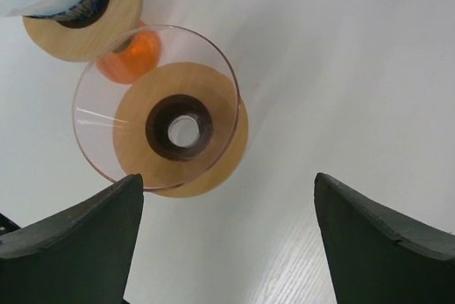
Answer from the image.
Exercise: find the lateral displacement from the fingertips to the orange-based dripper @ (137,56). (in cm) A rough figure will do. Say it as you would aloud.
left seven centimetres
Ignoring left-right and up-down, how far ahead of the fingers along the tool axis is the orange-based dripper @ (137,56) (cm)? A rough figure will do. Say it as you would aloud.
fourteen centimetres
